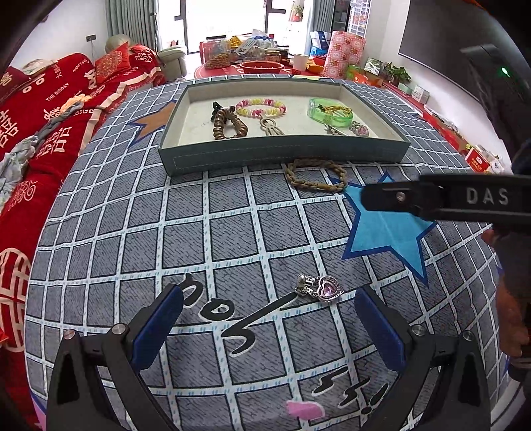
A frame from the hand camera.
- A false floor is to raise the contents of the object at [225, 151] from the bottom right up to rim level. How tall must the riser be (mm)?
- 30mm.
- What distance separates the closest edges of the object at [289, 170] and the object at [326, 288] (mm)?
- 81mm.
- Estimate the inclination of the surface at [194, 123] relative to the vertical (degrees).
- 87 degrees.
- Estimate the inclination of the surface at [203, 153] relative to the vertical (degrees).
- 2 degrees.
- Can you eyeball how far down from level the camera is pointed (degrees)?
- 54 degrees.
